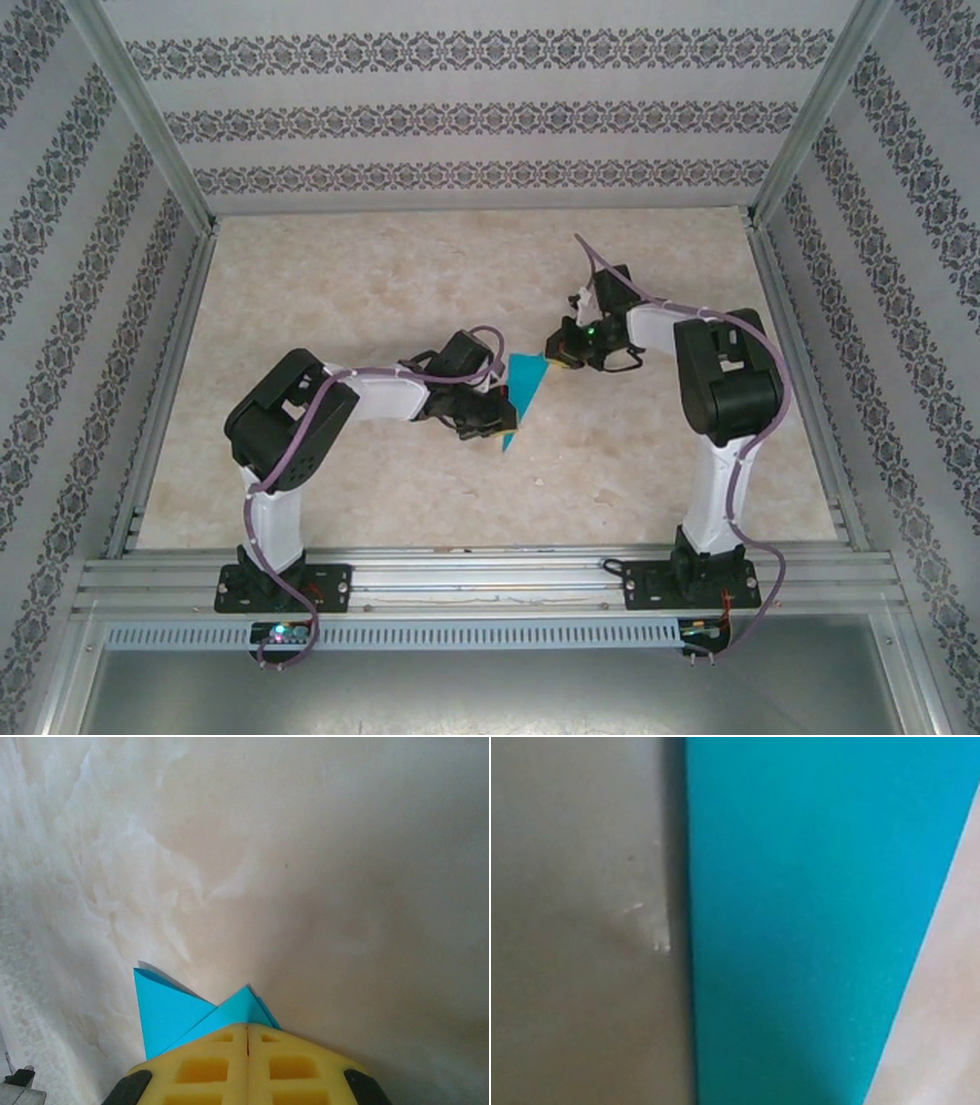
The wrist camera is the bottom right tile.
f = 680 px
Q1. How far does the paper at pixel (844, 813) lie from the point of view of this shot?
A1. 0.069 metres.

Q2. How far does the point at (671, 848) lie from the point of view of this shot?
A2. 0.063 metres.

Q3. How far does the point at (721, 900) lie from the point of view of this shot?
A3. 0.066 metres.

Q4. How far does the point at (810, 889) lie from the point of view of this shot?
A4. 0.071 metres.

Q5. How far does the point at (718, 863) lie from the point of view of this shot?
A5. 0.064 metres.

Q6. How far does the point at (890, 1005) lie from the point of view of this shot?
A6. 0.085 metres.

